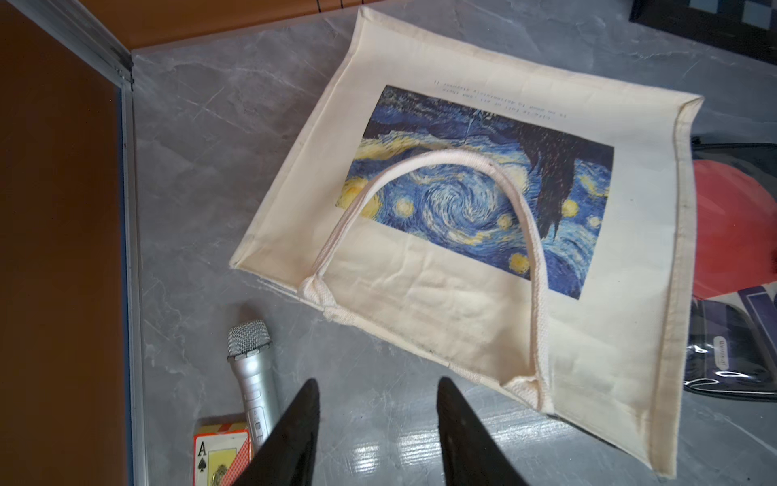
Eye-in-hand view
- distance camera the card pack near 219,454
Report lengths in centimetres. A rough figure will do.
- 30 cm
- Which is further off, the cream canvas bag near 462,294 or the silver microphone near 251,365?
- The silver microphone
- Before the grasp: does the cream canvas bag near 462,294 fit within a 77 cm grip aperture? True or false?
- True
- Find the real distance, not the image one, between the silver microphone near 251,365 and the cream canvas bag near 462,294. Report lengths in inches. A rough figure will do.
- 9 in
